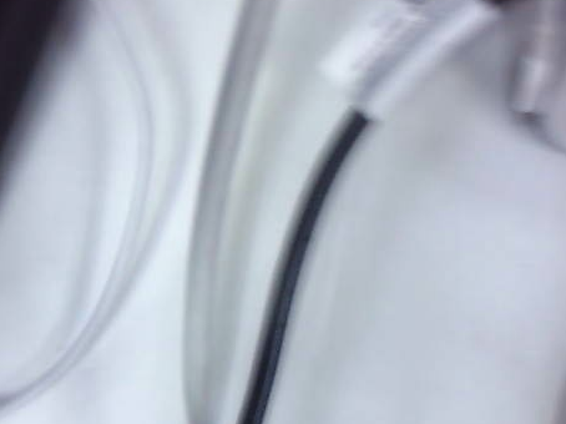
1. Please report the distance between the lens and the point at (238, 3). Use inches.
6.5 in.
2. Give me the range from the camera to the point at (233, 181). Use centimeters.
16.2 cm.
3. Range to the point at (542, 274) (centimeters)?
17.5 cm.
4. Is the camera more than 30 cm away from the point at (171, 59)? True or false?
False.
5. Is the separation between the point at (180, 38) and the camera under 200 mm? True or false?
True.
